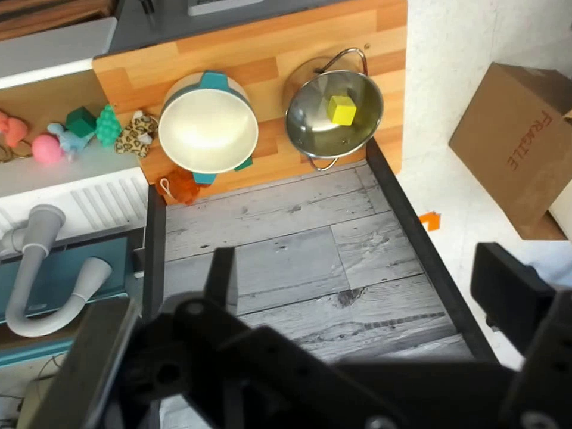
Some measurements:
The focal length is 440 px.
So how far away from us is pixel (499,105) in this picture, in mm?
1225 mm.
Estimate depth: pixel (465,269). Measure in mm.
1946 mm.
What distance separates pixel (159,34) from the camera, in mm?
571 mm.
